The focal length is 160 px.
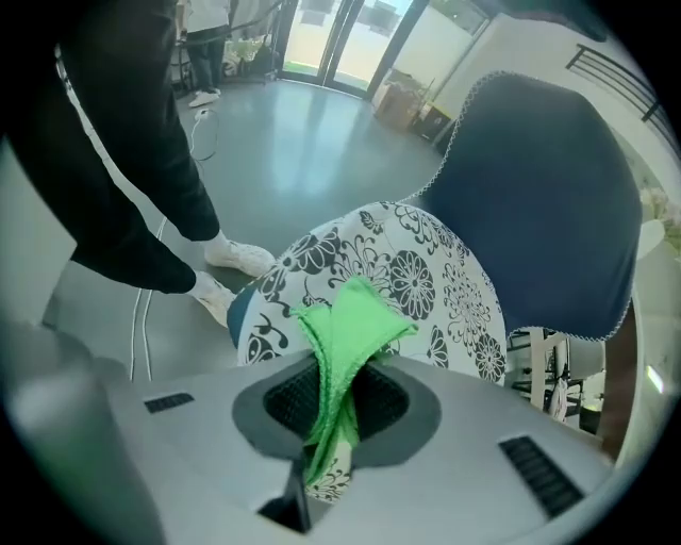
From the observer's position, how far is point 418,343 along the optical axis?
164 millimetres

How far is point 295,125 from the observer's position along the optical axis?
99.3 centimetres

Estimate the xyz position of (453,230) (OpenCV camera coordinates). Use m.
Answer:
(0.205, -0.073, 0.250)

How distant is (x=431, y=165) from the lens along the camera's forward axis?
1498 mm

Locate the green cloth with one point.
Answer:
(347, 341)

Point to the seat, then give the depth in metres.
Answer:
(427, 287), 0.190 metres

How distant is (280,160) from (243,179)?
25.8cm

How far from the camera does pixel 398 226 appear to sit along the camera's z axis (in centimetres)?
20.0

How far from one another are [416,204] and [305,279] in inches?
9.86

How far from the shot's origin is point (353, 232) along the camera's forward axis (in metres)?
0.18

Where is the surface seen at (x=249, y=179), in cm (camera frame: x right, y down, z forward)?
(-45.0, -45.4, 67.0)

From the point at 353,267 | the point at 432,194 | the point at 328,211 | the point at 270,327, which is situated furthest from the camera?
the point at 328,211

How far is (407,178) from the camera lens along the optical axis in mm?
1157

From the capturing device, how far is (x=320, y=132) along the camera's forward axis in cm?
104.1

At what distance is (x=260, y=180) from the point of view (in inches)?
26.99

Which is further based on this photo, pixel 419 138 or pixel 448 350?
pixel 419 138

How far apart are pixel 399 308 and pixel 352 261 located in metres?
0.07

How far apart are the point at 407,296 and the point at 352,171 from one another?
1.01 m

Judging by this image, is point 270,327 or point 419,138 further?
point 419,138
